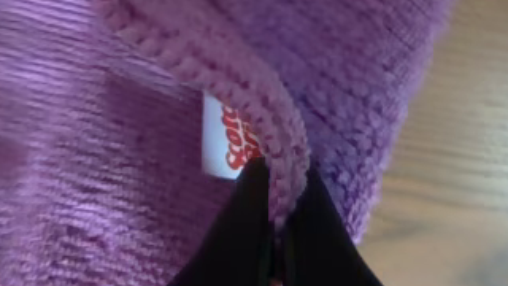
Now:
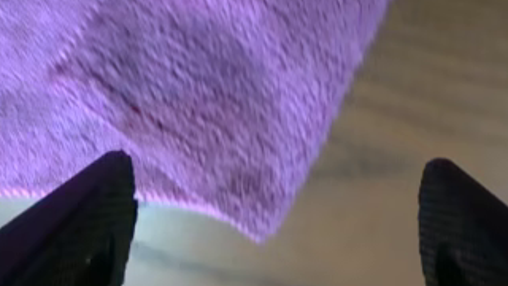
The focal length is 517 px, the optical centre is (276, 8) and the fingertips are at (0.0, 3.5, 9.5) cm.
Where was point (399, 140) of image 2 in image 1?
[419, 212]
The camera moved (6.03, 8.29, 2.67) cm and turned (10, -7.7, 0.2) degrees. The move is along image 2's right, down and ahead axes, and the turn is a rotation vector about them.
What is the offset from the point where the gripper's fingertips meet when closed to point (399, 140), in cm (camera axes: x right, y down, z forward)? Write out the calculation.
Match in image 1: (419, 212)
Lens distortion: small
With the camera's turn undone = (419, 212) rotated by (-10, 7.7, -0.2) degrees = (516, 339)
Parallax in y = 339 - 140 = 199 px
Pixels from centre = 339 - 8 = 331 px
Depth = (focal length × move down - pixels from centre × move ahead) / parallax = (517 × 8.29 - 331 × 2.67) / 199 = (4285.93 - 883.77) / 199 = 3402.16 / 199 = 17.1 cm
Right of the camera = (x - centre x) × depth / focal length = (399 - 276) × 17.1 / 517 = 4.1 cm
Down from the camera = (y - centre y) × depth / focal length = (140 - 8) × 17.1 / 517 = 4.4 cm
Offset = (right, down, depth) - fingertips = (4.1, 4.4, 17.1) - (0.0, 3.5, 9.5) = (4.1, 0.9, 7.6) cm
Between the fingers? no
